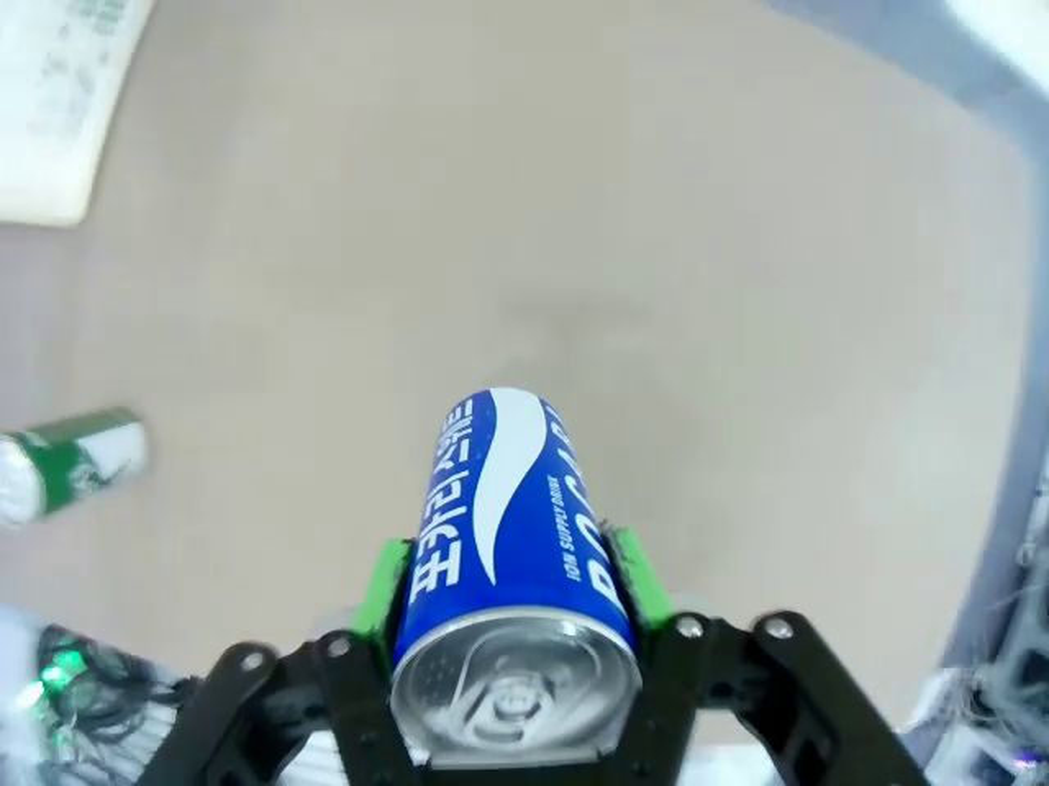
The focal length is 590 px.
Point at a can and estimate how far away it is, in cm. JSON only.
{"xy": [515, 662], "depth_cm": 10.2}
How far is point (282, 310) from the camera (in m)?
0.360
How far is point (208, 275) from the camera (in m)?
0.353
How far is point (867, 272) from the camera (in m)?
0.396
